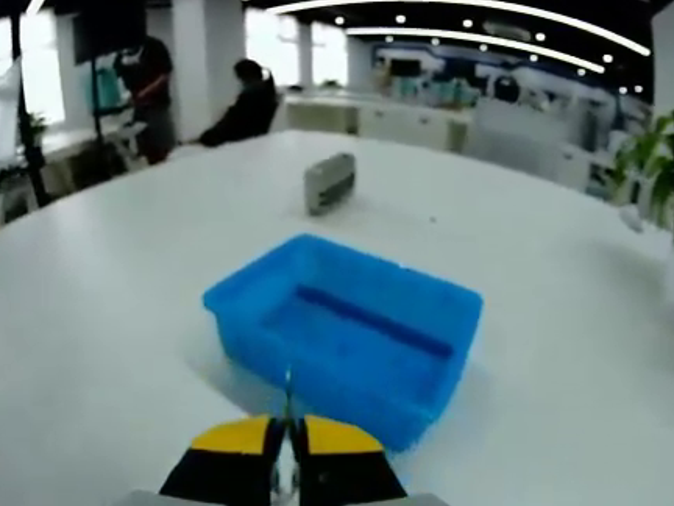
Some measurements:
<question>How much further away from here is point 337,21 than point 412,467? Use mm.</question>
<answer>From the camera, point 337,21 is more distant than point 412,467 by 4782 millimeters.</answer>
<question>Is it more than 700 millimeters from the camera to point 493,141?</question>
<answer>Yes.</answer>
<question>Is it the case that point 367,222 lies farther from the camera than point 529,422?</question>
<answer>Yes.</answer>
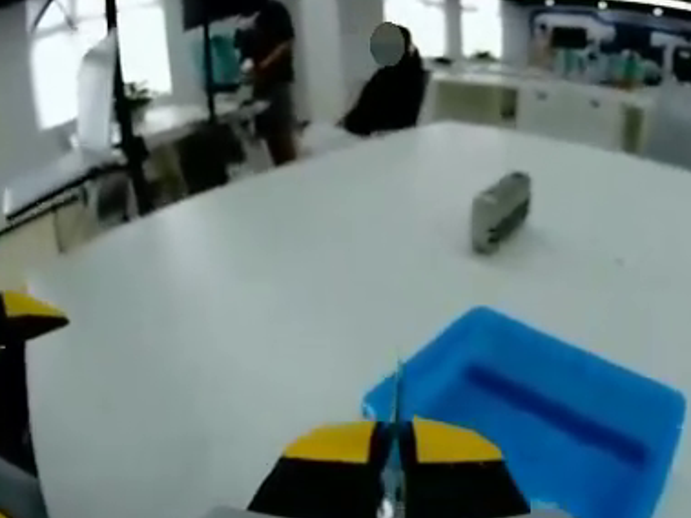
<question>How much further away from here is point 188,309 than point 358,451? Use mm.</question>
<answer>From the camera, point 188,309 is more distant than point 358,451 by 316 millimeters.</answer>
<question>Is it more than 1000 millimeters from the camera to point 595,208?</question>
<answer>No.</answer>
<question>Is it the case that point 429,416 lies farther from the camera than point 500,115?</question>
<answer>No.</answer>
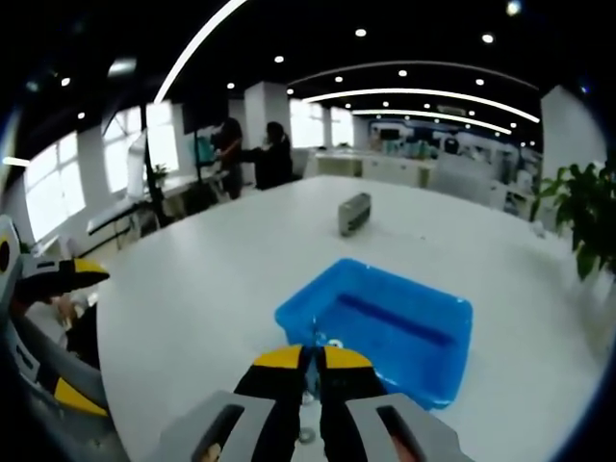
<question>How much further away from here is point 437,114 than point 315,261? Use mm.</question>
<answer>From the camera, point 437,114 is more distant than point 315,261 by 3147 millimeters.</answer>
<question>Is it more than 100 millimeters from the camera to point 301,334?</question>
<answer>Yes.</answer>
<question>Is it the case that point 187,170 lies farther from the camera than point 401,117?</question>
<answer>No.</answer>
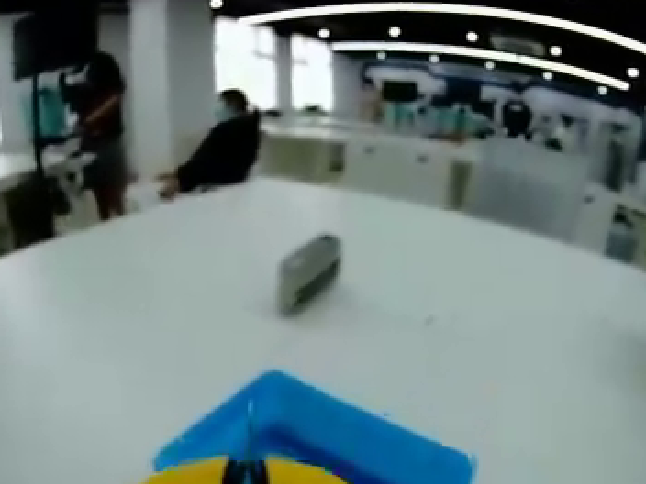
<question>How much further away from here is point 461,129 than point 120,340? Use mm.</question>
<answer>From the camera, point 461,129 is more distant than point 120,340 by 4298 millimeters.</answer>
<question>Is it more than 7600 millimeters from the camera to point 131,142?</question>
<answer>No.</answer>
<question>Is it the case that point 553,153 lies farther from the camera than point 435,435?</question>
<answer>Yes.</answer>
